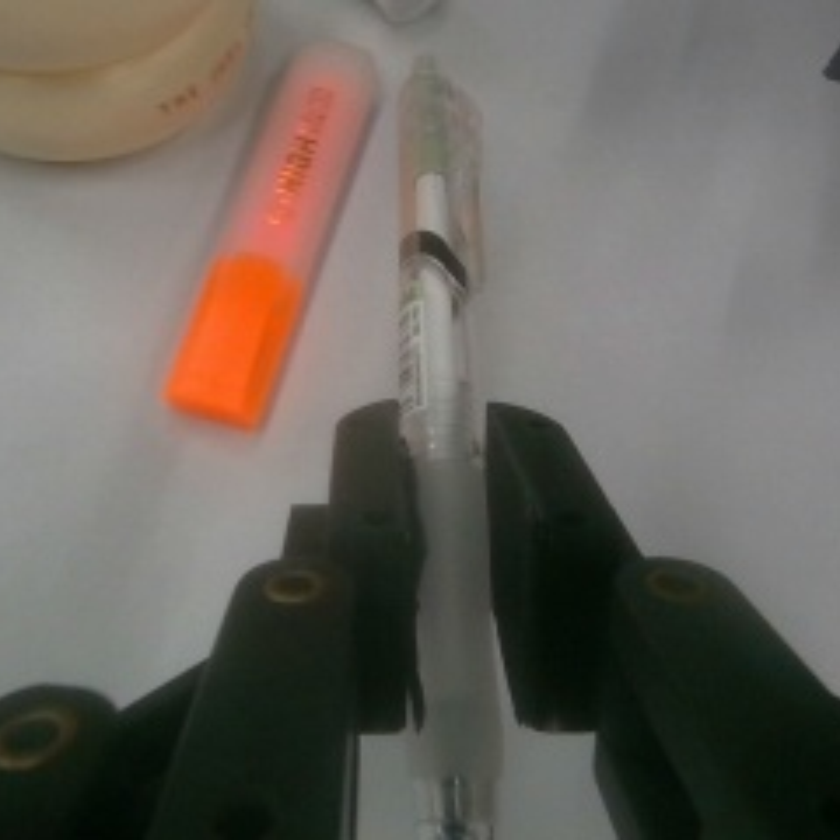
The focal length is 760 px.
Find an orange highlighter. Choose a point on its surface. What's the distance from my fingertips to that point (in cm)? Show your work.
Where the fingertips would meet: at (440, 463), depth ≈ 11.2 cm
Orange highlighter: at (281, 229), depth ≈ 19.6 cm
Forward = object depth - fingertip depth = 19.6 - 11.2 = 8.4 cm
Right of the fingertips ≈ -3.3 cm
Down from the fingertips ≈ -5.5 cm
Straight-line distance = sqrt(forward^2 + right^2 + down^2) = sqrt(8.4^2 + (-3.3)^2 + (-5.5)^2) = 10.6 cm
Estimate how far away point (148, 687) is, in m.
0.168
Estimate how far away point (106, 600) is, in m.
0.173
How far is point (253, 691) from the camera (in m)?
0.058
